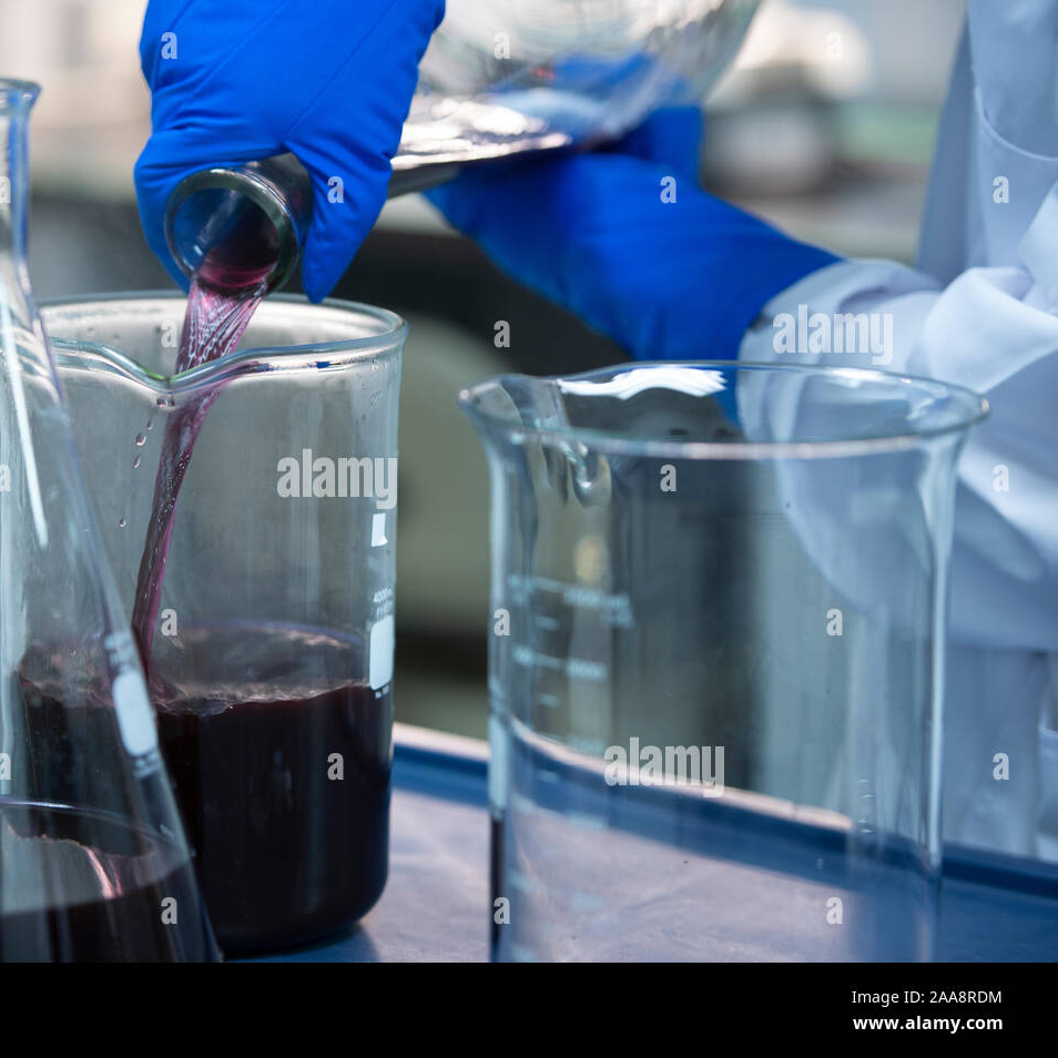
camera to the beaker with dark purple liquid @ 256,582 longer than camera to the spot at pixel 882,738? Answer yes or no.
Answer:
Yes.
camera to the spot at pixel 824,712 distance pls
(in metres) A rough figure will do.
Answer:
0.49
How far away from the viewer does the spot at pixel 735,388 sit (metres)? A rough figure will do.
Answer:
0.54
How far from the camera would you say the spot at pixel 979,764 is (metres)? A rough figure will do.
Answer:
0.84
